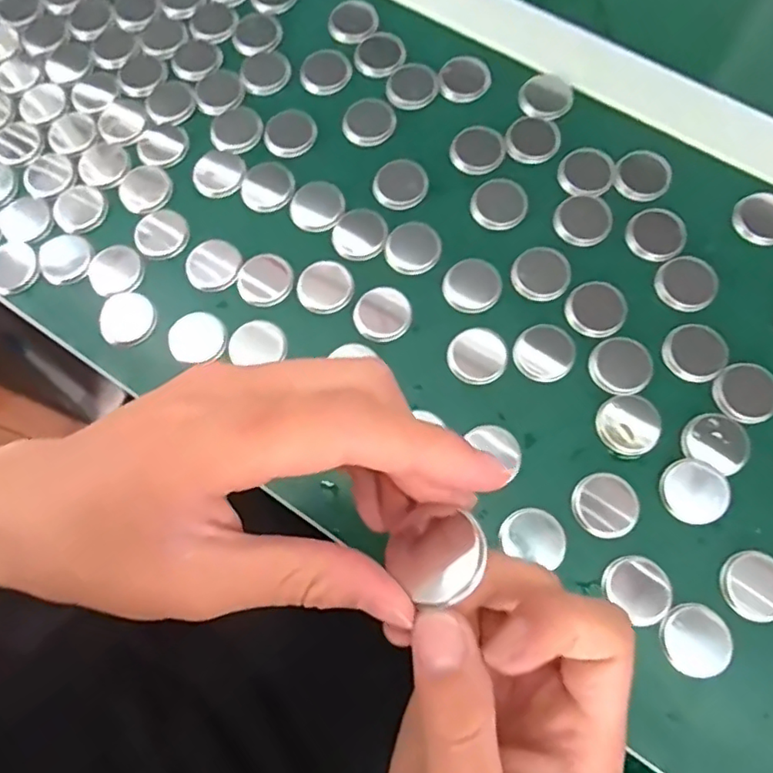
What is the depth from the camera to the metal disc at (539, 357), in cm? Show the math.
Opposite edges: (511, 353), (575, 353)
Physical span parallel to the image plane ~ 3.4 cm
Apparent span = 575 - 511 = 64 px
Focal length ~ 600 px
Depth = focal length * physical span / apparent span = 600 * 3.4 / 64 = 31.9 cm
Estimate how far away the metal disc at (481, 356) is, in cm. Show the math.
Opposite edges: (446, 356), (507, 356)
Physical span parallel to the image plane ~ 3.3 cm
Apparent span = 507 - 446 = 61 px
Depth = focal length * physical span / apparent span = 600 * 3.3 / 61 = 32.5 cm
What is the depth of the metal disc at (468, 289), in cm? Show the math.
Opposite edges: (442, 286), (502, 286)
Physical span parallel to the image plane ~ 3.3 cm
Apparent span = 502 - 442 = 60 px
Depth = focal length * physical span / apparent span = 600 * 3.3 / 60 = 33.0 cm
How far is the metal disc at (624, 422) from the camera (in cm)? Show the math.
Opposite edges: (594, 425), (661, 425)
Physical span parallel to the image plane ~ 3.4 cm
Apparent span = 661 - 594 = 67 px
Depth = focal length * physical span / apparent span = 600 * 3.4 / 67 = 30.4 cm
